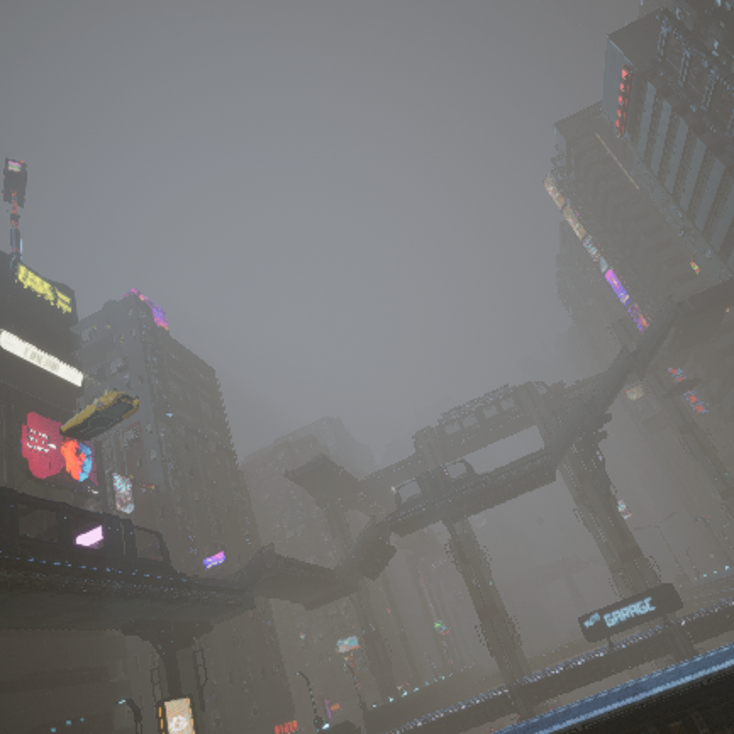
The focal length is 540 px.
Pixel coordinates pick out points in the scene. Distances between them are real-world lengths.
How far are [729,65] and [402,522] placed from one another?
51531 millimetres

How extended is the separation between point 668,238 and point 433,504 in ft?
173

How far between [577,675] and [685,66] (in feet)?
190

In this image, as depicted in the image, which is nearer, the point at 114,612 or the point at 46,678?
the point at 114,612

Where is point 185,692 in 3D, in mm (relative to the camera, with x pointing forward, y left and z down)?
(30907, 10610, 19346)

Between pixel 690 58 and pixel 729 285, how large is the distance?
21292 mm

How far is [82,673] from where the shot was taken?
3550 centimetres

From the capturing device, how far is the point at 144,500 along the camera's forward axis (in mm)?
51116

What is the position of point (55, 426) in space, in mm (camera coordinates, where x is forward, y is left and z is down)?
(40575, 22314, 4622)

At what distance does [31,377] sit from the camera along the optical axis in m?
44.8

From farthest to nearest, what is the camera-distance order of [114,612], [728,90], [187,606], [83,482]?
1. [728,90]
2. [83,482]
3. [187,606]
4. [114,612]

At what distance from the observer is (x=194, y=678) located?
103ft

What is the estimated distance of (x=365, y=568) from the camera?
54.4m

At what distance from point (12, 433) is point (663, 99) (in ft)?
210

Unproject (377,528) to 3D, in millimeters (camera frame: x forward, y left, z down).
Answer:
(55337, -1232, 17167)

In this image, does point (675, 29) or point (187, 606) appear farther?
point (675, 29)

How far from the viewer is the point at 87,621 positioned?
2820 cm

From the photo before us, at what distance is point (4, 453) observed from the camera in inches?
1419

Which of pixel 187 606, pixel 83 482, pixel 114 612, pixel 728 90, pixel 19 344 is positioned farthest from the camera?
pixel 728 90

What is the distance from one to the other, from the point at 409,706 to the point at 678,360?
56565 millimetres

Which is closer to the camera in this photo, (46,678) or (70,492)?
(46,678)

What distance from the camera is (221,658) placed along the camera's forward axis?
1878 inches

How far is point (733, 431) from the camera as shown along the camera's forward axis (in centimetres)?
7071
